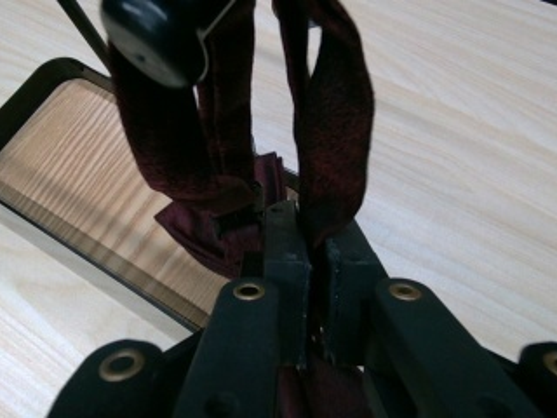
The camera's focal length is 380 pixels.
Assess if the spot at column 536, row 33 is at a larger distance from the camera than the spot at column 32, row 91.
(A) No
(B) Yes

(B)

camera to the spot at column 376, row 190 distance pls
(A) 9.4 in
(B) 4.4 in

(A)

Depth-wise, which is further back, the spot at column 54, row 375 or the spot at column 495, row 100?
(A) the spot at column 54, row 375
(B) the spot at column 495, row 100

(B)

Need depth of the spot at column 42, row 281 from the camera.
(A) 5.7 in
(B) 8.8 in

(B)

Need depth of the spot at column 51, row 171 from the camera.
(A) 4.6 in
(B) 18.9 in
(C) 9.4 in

(C)

